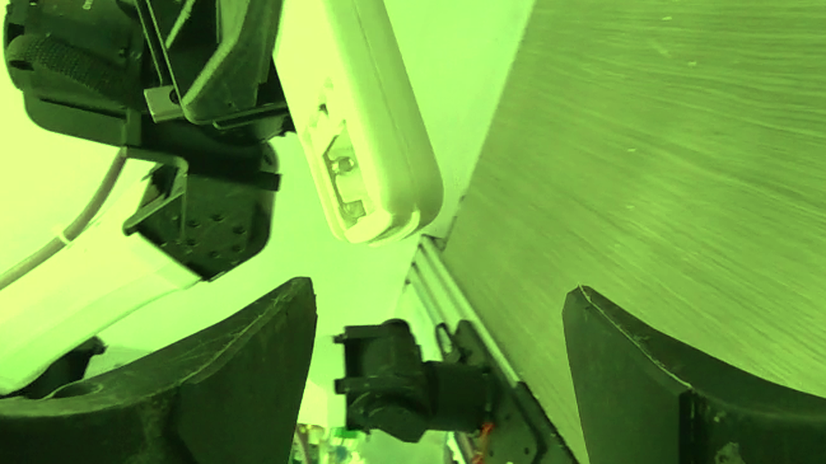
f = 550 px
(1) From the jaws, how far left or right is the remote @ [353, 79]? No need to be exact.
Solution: Left 16mm.
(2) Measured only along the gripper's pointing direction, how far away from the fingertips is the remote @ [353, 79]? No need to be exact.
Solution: Around 9mm.
